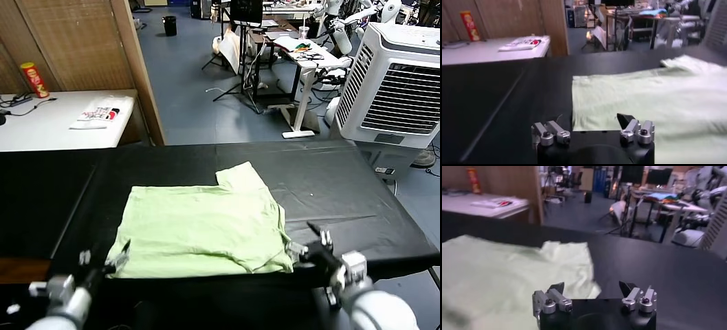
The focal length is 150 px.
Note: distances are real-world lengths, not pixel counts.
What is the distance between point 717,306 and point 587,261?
0.351 m

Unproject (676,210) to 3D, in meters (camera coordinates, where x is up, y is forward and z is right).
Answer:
(0.363, 1.336, 0.836)

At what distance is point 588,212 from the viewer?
405.6 cm

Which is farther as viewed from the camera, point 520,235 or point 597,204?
point 597,204

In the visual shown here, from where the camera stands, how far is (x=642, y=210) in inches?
138.94

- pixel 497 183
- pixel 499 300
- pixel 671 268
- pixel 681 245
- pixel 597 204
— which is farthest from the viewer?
pixel 597 204

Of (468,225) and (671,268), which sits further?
(468,225)

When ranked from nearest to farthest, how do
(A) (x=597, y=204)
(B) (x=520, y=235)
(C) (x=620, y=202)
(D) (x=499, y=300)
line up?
1. (D) (x=499, y=300)
2. (B) (x=520, y=235)
3. (C) (x=620, y=202)
4. (A) (x=597, y=204)

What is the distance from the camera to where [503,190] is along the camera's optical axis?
1.504m

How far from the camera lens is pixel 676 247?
613mm

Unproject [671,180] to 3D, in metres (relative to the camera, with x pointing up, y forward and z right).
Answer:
(1.845, 3.844, 2.269)

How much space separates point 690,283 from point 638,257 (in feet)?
0.569

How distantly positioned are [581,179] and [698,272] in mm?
7334

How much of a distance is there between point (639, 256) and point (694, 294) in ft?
0.663

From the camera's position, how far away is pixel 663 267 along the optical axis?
1.591 ft

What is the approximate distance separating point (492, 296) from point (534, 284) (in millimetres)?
93

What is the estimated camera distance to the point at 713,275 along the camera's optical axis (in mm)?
461

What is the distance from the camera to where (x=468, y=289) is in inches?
13.47

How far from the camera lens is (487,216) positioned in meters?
0.803

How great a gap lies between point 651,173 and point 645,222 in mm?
1151

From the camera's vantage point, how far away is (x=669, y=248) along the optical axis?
0.604 m

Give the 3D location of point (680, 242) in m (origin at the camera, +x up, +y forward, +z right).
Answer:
(0.135, 2.482, 1.629)

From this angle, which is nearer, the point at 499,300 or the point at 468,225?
the point at 499,300
